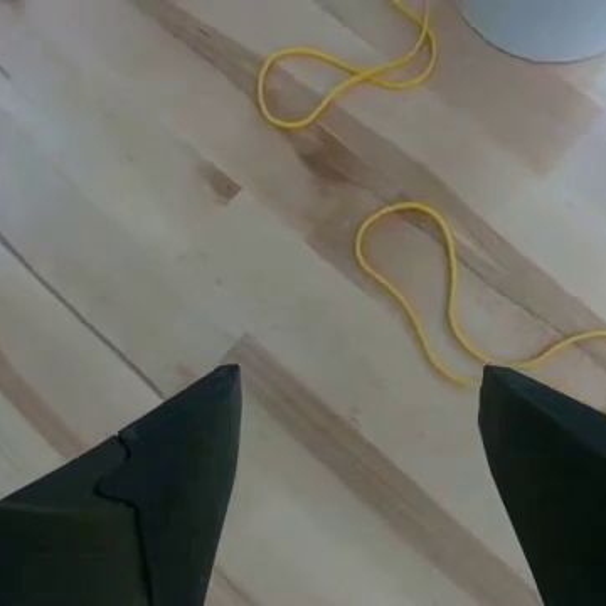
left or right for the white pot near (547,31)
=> Should be right.
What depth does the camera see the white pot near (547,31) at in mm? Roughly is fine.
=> Its depth is about 220 mm.
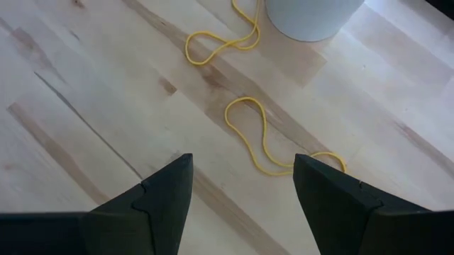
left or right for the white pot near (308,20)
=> Should be right.
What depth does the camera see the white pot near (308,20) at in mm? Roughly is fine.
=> Its depth is about 214 mm.
